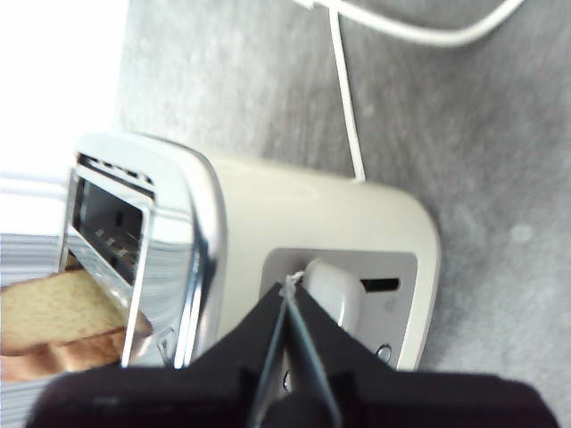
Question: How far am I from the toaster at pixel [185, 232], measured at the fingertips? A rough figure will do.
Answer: 5 centimetres

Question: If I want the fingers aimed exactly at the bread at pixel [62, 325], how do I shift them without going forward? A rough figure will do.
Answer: Left: 12 centimetres, down: 6 centimetres

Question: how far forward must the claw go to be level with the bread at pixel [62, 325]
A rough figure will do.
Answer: 6 centimetres

